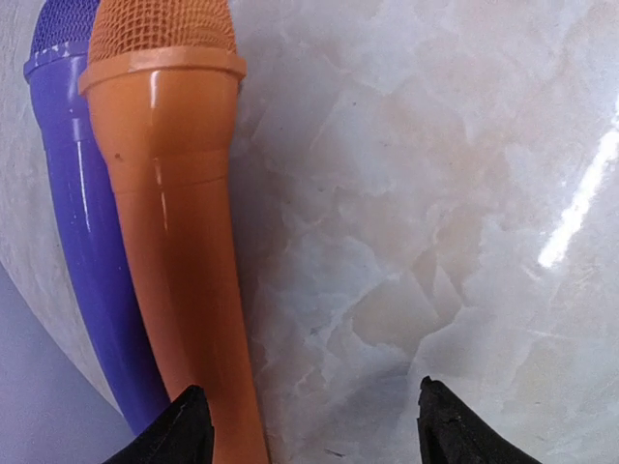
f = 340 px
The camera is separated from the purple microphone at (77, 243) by 10.4 centimeters.
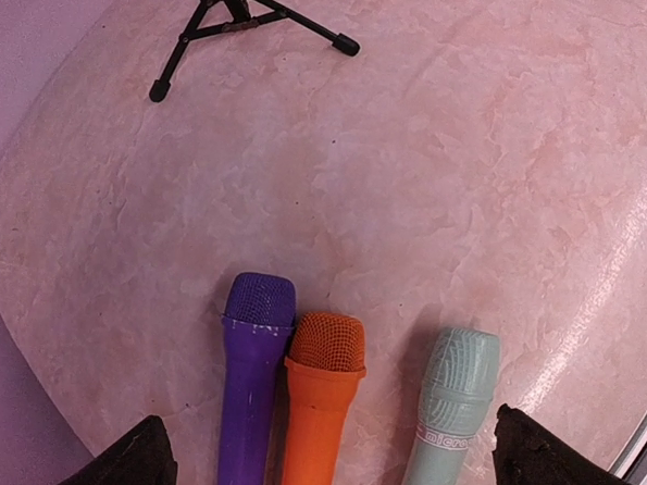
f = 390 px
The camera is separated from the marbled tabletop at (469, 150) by 26.0 centimeters.
